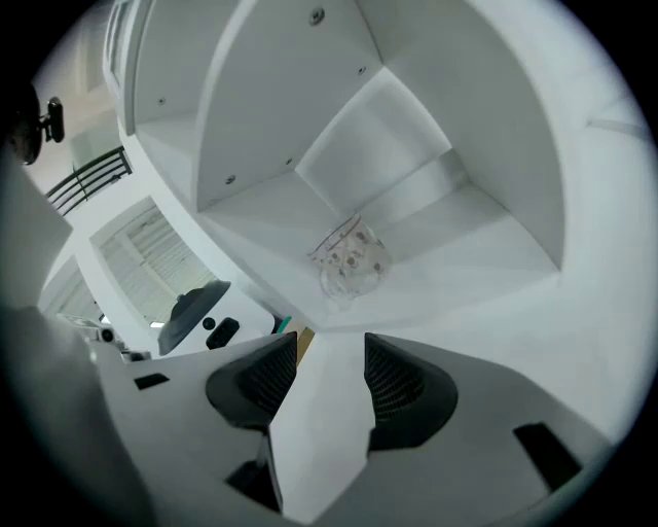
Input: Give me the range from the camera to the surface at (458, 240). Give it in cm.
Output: approximately 15.1cm
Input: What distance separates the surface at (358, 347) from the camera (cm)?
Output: approximately 15.8cm
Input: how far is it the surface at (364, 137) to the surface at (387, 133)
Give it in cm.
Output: approximately 4.1cm
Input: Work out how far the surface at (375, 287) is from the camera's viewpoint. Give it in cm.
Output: approximately 20.9cm
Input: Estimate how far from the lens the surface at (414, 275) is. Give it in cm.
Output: approximately 17.2cm
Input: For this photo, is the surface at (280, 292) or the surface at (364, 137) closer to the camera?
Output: the surface at (280, 292)
